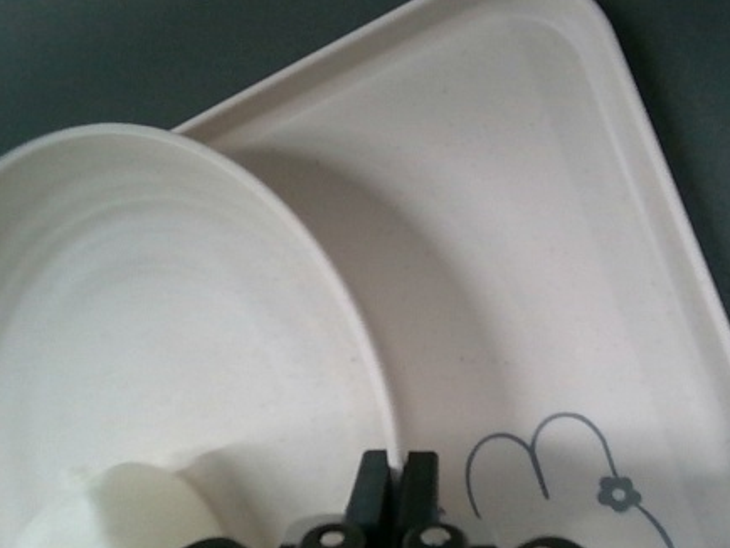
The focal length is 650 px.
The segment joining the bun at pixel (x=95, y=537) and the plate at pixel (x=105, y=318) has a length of 6.5 centimeters.
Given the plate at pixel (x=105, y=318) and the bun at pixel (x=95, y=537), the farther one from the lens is the plate.
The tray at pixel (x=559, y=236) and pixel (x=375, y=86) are 7.3 centimeters apart.
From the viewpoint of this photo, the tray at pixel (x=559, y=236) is 17.1 centimeters away.
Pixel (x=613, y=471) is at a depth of 16.2 centimeters.
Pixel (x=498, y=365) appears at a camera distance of 17.8 centimeters.
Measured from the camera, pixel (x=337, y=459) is 18.1 centimeters away.
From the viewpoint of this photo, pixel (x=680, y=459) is 15.4 centimeters away.
